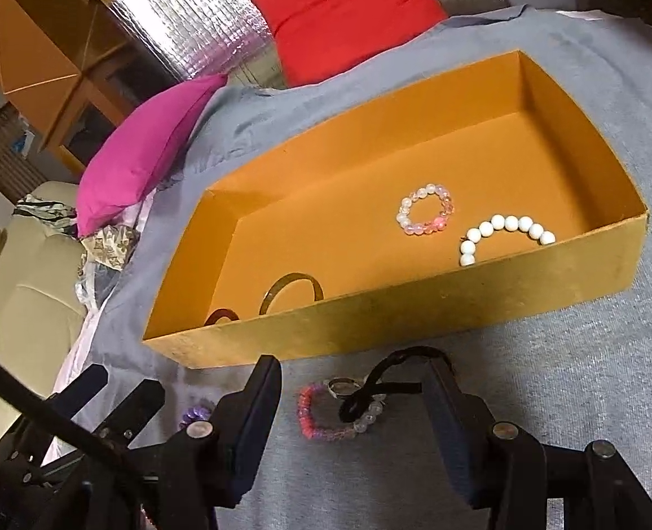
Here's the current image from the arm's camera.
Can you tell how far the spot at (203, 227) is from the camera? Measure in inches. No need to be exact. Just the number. 15
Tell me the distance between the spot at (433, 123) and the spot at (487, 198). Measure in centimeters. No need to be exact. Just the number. 10
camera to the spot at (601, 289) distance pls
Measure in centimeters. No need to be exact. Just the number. 14
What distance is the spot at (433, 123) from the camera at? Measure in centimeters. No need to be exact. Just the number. 29
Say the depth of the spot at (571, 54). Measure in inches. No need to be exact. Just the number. 10
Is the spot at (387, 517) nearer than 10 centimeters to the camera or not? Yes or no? No
